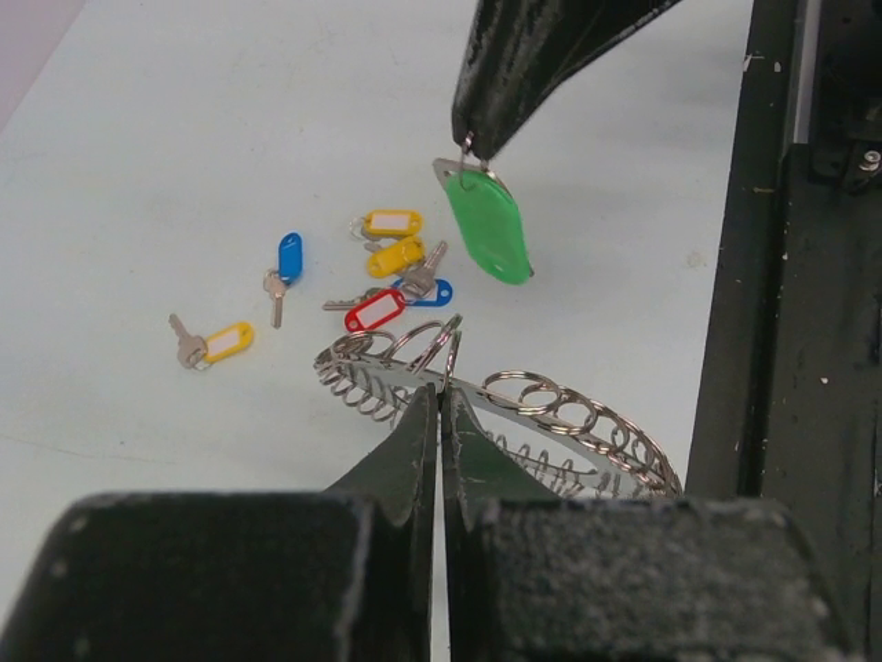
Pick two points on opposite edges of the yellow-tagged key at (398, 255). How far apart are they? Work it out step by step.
True span ≈ 4.8 cm
Opposite edges: (369, 269), (424, 244)
Apparent span = √((424 - 369)² + (269 - 244)²) = 60 px
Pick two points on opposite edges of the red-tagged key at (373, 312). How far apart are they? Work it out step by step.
True span ≈ 5.0 cm
Opposite edges: (346, 328), (403, 295)
Apparent span = √((403 - 346)² + (328 - 295)²) = 66 px
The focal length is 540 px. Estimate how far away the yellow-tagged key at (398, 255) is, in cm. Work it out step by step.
Distance from the camera = focal length × true span / apparent span = 540 × 4.8 / 60 = 43.2 cm
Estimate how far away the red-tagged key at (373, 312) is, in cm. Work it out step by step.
Distance from the camera = focal length × true span / apparent span = 540 × 5.0 / 66 = 40.9 cm
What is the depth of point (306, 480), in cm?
37.6
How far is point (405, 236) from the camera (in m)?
0.43
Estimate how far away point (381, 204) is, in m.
0.45
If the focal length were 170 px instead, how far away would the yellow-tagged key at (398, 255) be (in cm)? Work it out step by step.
Distance from the camera = focal length × true span / apparent span = 170 × 4.8 / 60 = 13.6 cm
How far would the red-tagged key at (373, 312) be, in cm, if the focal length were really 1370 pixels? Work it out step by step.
Distance from the camera = focal length × true span / apparent span = 1370 × 5.0 / 66 = 103.8 cm
